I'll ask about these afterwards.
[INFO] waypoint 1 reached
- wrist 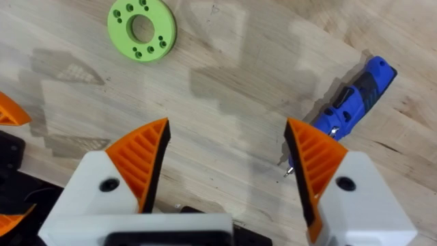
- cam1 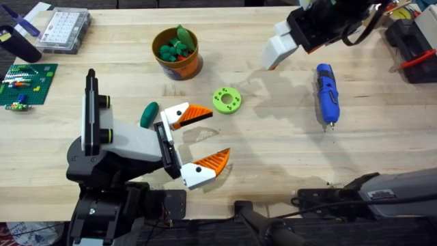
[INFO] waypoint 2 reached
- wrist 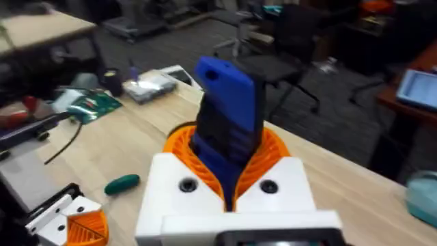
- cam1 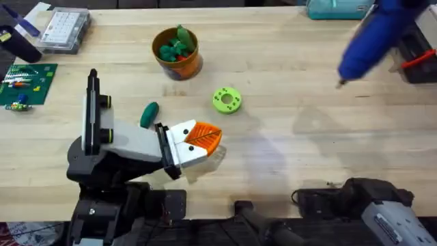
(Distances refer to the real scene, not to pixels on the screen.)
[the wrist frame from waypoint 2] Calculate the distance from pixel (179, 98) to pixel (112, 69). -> 30.3 centimetres.
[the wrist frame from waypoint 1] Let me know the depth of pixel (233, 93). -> 39.2 centimetres.
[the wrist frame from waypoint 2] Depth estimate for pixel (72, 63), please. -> 226.8 centimetres.
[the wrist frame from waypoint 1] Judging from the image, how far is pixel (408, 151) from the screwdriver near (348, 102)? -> 17.6 centimetres.
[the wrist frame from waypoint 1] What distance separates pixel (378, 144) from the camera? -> 42.7 centimetres.
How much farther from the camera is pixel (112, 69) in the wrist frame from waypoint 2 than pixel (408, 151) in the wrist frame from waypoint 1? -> 59.9 centimetres.
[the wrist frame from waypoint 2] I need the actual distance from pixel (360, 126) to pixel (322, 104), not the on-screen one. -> 39.3 centimetres.
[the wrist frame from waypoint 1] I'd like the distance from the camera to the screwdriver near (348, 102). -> 36.1 centimetres.
